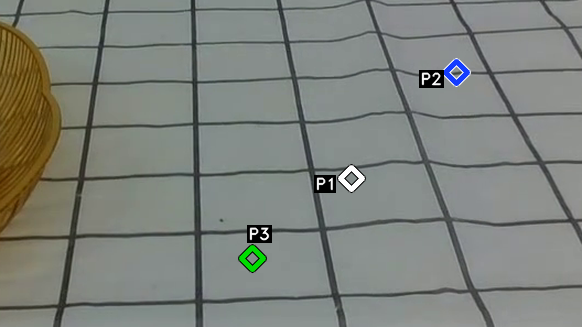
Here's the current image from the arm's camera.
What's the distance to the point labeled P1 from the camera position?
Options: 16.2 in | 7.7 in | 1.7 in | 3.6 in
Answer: 16.2 in
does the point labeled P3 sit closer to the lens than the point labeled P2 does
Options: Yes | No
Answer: Yes
